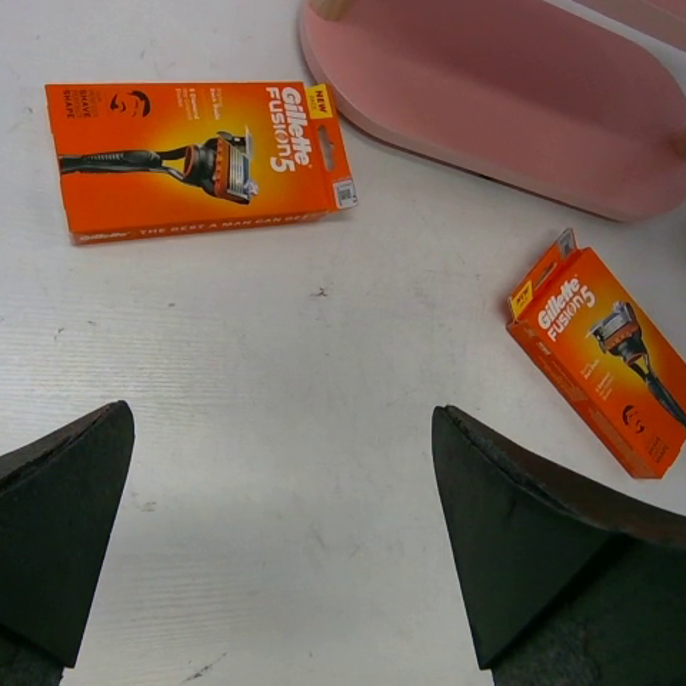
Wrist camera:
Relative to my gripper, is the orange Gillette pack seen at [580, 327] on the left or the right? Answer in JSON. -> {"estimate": "right"}
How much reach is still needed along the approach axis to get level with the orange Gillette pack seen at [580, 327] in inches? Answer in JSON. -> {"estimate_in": 8.6}
